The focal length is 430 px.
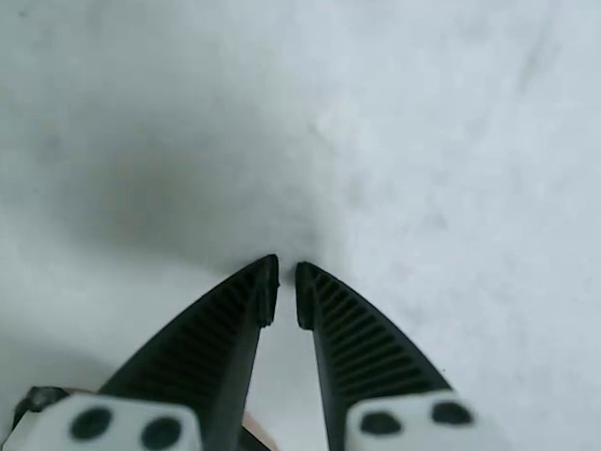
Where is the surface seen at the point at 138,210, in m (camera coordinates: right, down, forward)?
(-0.052, -0.005, 0.142)

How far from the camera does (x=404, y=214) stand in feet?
0.453

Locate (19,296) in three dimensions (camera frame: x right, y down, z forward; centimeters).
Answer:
(-10.2, 2.6, 16.1)

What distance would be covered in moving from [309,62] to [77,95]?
0.067 metres

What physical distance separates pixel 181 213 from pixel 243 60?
0.053 meters

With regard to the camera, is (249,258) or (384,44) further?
(249,258)

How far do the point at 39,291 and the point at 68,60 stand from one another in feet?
0.278

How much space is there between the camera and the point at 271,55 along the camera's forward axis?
4.67 inches

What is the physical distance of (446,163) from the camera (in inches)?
5.12

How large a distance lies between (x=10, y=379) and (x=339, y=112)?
17.2cm

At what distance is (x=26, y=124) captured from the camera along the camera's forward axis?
131 mm

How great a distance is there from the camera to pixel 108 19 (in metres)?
0.117

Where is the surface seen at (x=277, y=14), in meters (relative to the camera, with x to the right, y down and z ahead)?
(-0.006, -0.055, 0.114)

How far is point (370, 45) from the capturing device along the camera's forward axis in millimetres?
117

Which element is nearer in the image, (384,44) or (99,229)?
(384,44)

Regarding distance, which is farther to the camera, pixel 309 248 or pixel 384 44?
pixel 309 248

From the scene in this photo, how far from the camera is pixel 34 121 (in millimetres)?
131

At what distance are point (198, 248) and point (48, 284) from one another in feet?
0.190

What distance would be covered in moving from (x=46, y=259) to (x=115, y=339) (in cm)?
3.9

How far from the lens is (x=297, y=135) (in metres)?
0.128

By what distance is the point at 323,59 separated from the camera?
4.66 inches
